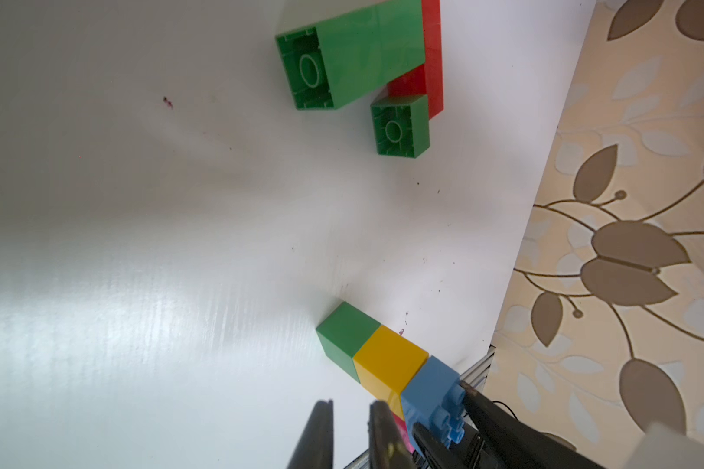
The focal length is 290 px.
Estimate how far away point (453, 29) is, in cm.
23.2
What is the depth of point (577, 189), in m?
0.589
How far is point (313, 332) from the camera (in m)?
0.207
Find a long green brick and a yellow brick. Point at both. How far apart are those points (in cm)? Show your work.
Long green brick: pixel (346, 53), depth ≈ 12.8 cm
Yellow brick: pixel (389, 358), depth ≈ 18.0 cm
Offset in the image plane ≈ 14.6 cm
Depth offset = 18.0 - 12.8 = 5.2 cm
Total distance = √(offset in the image plane² + depth offset²) = √(14.6² + 5.2²) = 15.5 cm
